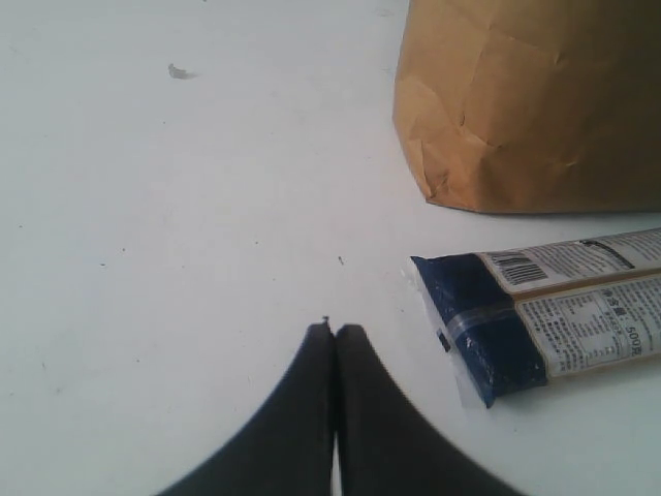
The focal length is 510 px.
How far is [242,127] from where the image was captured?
427mm

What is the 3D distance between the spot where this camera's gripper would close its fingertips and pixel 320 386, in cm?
3.3

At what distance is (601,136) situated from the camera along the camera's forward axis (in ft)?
1.029

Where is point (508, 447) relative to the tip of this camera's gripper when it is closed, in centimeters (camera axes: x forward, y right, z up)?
(12.4, 8.4, -7.4)

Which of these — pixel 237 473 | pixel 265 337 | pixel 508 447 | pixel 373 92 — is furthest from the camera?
pixel 373 92

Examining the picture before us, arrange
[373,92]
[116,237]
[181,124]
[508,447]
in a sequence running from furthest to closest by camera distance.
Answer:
[373,92]
[181,124]
[116,237]
[508,447]

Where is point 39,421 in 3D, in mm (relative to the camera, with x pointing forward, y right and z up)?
(233, -131, -89)

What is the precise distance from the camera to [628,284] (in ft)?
0.956

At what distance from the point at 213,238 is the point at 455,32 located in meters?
0.199

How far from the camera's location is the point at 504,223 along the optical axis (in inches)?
14.27

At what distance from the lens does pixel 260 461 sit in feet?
0.216

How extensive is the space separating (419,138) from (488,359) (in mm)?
183

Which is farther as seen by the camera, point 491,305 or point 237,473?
point 491,305

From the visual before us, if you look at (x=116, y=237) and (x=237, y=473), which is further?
(x=116, y=237)

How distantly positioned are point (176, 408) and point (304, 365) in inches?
6.85

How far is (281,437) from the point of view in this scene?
72mm

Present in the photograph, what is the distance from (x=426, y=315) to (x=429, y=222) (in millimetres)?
83

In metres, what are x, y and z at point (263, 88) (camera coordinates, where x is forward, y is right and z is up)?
(0.480, -0.061, 0.129)

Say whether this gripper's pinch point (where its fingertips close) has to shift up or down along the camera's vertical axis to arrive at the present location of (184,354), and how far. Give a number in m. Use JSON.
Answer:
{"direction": "down", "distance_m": 0.035}

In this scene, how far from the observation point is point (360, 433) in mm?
74

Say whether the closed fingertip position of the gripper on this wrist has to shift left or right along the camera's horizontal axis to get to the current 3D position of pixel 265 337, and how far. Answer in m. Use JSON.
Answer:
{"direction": "left", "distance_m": 0.036}

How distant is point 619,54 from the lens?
0.903ft

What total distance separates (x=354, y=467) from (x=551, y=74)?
0.277m

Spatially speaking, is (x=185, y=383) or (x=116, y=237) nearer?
(x=185, y=383)

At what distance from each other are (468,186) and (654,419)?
0.172 m

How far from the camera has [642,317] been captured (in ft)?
0.912

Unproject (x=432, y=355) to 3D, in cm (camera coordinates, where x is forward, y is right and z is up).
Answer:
(27.7, 5.6, -7.1)
